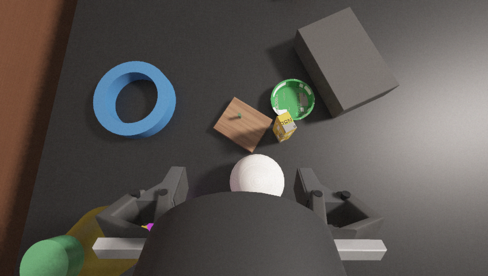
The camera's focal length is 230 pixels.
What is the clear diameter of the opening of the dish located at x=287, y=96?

About 0.05m

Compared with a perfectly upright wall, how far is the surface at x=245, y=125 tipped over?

About 90 degrees

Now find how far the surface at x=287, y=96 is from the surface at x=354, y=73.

About 0.09m

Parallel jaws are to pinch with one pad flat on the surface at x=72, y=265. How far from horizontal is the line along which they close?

About 0 degrees

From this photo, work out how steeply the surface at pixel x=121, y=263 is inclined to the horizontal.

About 65 degrees

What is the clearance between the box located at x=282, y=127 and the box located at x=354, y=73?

About 0.07m

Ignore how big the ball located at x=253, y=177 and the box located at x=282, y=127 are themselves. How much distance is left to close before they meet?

About 0.03m

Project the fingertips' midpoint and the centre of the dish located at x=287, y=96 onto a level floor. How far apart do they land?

About 0.13m

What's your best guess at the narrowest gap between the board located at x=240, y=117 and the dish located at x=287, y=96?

About 0.01m

